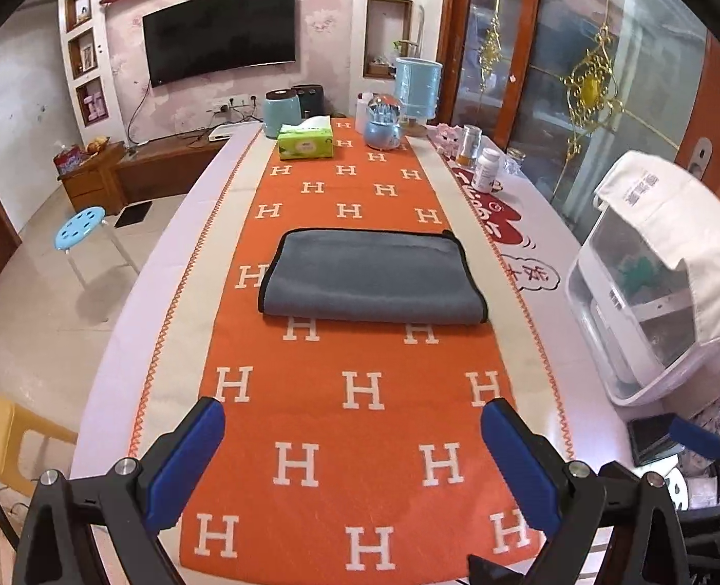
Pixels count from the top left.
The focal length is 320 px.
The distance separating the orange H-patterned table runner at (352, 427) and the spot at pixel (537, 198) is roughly 73.0 cm.
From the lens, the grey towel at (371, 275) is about 44.0 cm away.
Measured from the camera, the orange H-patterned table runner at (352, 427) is 30.9 cm away.
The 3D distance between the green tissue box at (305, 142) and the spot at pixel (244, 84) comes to 173.0 cm.
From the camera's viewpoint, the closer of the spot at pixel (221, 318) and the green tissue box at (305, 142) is the spot at pixel (221, 318).
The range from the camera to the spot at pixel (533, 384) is 35.2 cm.
